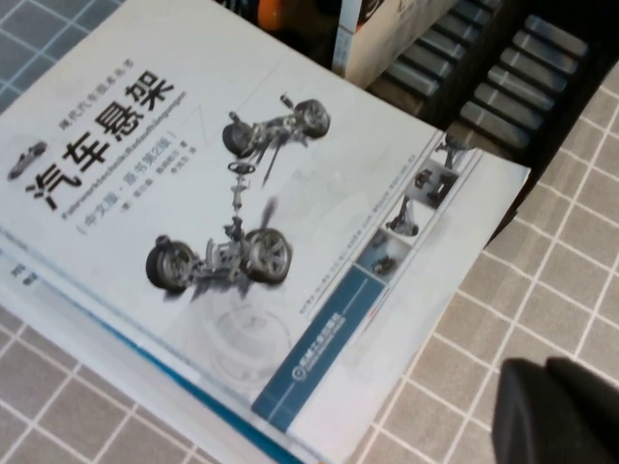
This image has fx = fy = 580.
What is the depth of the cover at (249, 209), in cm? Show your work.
True size: about 26.4 cm
Endpoints: (42, 77), (431, 325)
Apparent size = sqrt((431 - 42)^2 + (325 - 77)^2) = 461 px
Distance from the camera = focal length * true size / apparent size = 580 * 26.4 / 461 = 33.2 cm
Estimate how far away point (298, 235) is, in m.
0.32
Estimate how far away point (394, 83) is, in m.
0.50
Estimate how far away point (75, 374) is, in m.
0.40
